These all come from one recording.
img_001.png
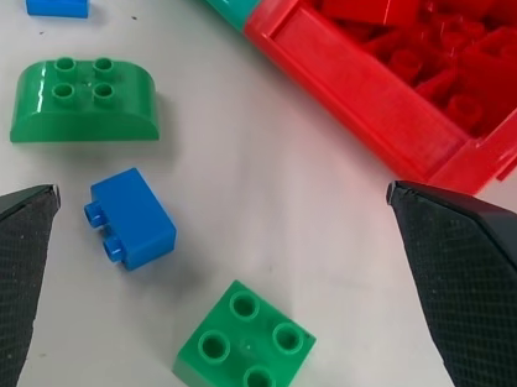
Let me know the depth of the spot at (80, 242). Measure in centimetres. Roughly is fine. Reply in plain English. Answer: The estimated depth of the spot at (80, 242) from the camera is 18 centimeters.
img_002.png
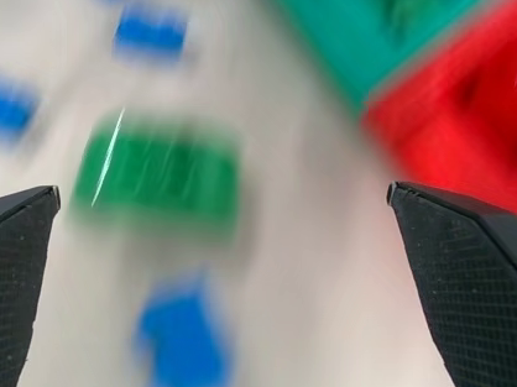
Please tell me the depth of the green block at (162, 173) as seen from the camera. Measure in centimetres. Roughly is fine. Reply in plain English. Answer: The depth at the green block at (162, 173) is 18 centimeters.
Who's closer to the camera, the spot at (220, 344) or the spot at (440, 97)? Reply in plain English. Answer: Comparing how far the spot at (220, 344) and the spot at (440, 97) are from the camera, the nearer is the spot at (220, 344).
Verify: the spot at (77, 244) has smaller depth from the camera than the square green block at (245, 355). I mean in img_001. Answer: no
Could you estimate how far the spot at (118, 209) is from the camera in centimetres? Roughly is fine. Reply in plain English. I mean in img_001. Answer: Measured from the camera, the spot at (118, 209) is 17 centimeters away.
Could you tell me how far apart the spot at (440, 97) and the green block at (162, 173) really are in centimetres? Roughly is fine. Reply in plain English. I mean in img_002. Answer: A string stretched from the spot at (440, 97) to the green block at (162, 173) would measure 10 centimeters.
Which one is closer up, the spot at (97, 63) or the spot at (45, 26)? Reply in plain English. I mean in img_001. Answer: Looking at the spot at (97, 63) and the spot at (45, 26), the camera sits closer to the spot at (97, 63).
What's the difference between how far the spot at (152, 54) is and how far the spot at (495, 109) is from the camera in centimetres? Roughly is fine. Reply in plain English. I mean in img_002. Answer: Relative to the camera, the spot at (152, 54) is deeper than the spot at (495, 109) by 4 centimeters.
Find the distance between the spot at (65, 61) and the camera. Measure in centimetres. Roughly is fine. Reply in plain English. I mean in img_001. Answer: As far as I can tell, the spot at (65, 61) is 20 centimeters from the camera.
